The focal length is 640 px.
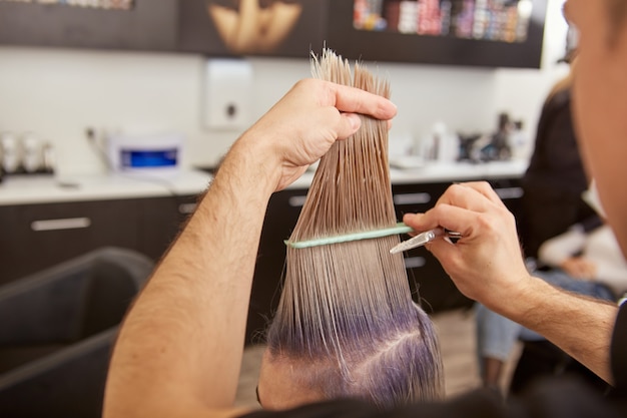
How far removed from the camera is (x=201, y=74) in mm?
3242

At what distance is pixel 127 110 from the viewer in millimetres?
3119

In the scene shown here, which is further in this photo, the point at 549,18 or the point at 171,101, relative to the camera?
the point at 549,18

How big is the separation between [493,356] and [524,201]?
85 centimetres

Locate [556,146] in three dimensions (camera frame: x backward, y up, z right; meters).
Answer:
(-2.88, 0.28, 1.09)

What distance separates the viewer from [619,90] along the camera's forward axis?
0.59m

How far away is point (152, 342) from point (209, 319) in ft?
0.23

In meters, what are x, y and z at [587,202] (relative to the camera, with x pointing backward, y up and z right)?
(-2.92, 0.03, 1.24)

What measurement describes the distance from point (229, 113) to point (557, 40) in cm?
232

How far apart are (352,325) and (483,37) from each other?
10.5ft

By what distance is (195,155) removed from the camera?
10.9 feet

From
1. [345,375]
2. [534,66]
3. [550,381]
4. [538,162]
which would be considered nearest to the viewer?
[550,381]

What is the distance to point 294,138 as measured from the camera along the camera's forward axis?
2.87 ft

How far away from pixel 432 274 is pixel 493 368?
95cm

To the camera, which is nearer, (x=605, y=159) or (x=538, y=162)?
(x=605, y=159)

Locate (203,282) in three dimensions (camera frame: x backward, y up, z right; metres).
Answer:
(-0.79, -0.09, -0.14)

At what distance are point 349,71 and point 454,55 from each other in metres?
2.87

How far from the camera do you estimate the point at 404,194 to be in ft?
10.5

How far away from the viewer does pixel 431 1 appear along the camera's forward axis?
3.56 metres

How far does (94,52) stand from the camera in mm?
2984

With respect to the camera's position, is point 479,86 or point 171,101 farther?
point 479,86

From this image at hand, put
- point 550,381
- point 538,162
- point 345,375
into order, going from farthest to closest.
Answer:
point 538,162
point 345,375
point 550,381

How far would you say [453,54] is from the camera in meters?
3.63
